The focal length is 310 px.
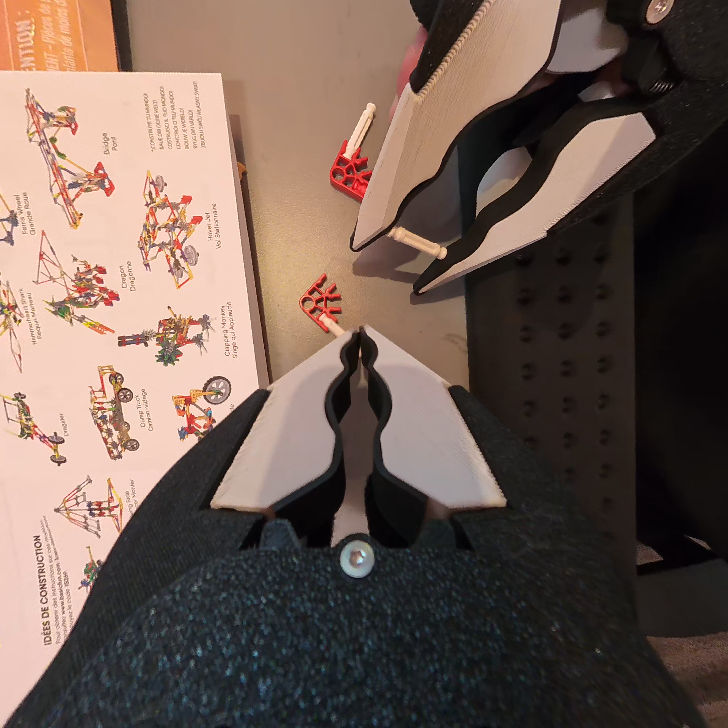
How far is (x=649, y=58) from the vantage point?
0.090m

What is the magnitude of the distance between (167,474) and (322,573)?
4.5 centimetres

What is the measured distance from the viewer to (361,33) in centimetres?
17.0

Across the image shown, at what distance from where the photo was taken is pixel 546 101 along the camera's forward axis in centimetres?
13.2

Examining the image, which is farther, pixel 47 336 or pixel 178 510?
pixel 47 336

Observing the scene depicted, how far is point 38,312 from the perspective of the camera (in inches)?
5.76

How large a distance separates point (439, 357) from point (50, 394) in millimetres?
207

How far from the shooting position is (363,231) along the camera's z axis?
140 mm

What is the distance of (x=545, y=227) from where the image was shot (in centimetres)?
12.8

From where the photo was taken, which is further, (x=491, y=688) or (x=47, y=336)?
(x=47, y=336)

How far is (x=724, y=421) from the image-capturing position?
0.179 meters

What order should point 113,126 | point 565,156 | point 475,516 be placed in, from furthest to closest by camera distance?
point 113,126 → point 565,156 → point 475,516

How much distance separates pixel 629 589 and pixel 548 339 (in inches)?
6.63

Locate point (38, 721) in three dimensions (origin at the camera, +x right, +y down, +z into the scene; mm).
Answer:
(-42, 46, 39)

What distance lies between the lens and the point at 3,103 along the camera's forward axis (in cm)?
13.5

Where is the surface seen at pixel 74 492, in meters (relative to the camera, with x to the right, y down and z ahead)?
(-0.152, 0.068, 0.161)

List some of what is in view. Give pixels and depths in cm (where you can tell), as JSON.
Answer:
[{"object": "red connector", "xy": [318, 301], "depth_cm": 17.7}, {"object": "short white rod", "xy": [335, 327]}, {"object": "grey table", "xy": [307, 78], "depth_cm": 16.9}]

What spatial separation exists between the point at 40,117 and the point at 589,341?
296mm
